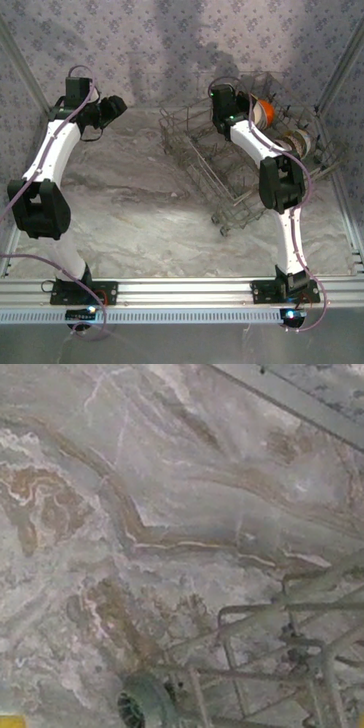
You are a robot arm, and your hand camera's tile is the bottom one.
Input: what depth is the spot at [120, 603] at
Report lengths in centimeters. No need to be exact.
Output: 37cm
Input: what depth is the spot at [315, 525] at
Report lengths in centimeters. No need to be exact.
Output: 49cm
Input: what depth is the spot at [270, 620] at
Report lengths in centimeters. No need to be exact.
Output: 44cm
Input: what depth is the spot at [161, 533] at
Report lengths in centimeters. No need to be exact.
Output: 39cm
Input: what depth is the spot at [93, 447] at
Report lengths in centimeters. No need to be exact.
Output: 37cm
Input: what depth is the spot at [167, 590] at
Report lengths in centimeters. No need to be exact.
Output: 39cm
Input: The spot at [19, 618] is how far from the camera, in centimeters? No need to be exact.
Output: 33cm
